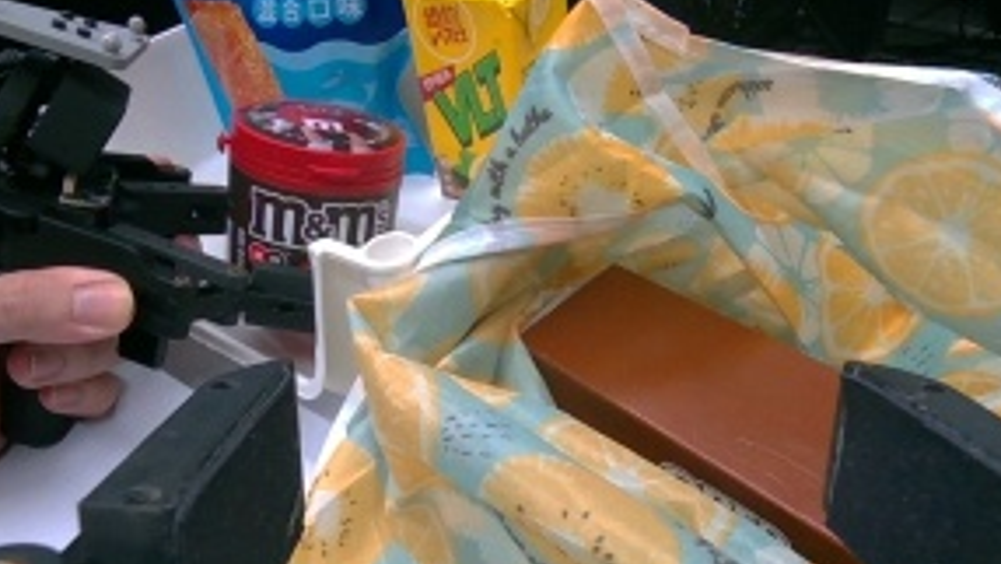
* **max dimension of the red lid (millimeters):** 63
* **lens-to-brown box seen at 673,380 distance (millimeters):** 213
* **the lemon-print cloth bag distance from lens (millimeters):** 228
